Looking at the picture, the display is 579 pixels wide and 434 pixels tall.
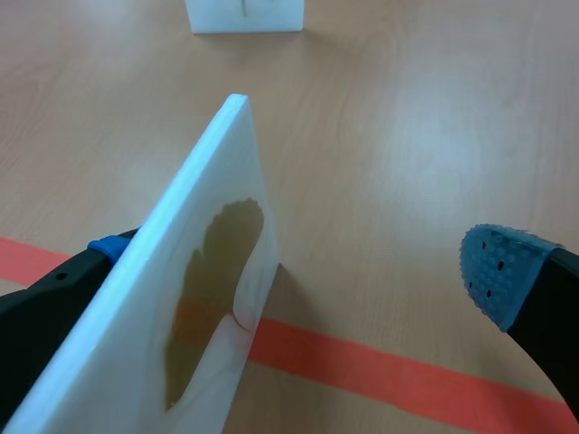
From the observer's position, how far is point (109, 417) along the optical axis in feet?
0.202

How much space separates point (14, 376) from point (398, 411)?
0.131 metres

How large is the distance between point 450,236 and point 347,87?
128 mm

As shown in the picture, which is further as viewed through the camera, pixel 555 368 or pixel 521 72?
pixel 521 72

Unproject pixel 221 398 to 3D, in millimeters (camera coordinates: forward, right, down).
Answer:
(125, -25, 62)

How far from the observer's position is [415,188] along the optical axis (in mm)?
200

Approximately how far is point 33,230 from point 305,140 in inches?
6.43

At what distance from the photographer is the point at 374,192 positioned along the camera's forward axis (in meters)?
0.199

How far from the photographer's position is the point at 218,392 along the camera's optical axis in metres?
0.121

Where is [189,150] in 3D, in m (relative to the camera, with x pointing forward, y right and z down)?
(0.221, -0.064, -0.046)

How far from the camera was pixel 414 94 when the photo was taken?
24.1 cm

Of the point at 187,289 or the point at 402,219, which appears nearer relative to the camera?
the point at 187,289

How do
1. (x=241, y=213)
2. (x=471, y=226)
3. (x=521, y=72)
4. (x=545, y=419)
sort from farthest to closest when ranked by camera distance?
(x=521, y=72) > (x=471, y=226) > (x=545, y=419) > (x=241, y=213)

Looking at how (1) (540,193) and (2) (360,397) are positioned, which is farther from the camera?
(1) (540,193)

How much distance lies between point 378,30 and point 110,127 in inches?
8.50

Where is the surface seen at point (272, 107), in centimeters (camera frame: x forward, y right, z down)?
(23.9, -1.3, -7.9)

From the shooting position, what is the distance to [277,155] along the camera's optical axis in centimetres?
21.6

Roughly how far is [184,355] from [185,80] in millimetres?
224

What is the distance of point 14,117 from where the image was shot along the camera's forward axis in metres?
0.244

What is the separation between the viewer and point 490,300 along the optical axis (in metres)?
0.100

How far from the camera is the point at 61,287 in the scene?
0.071 metres

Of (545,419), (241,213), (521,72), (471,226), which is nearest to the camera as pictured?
(241,213)

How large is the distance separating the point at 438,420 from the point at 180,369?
0.358ft
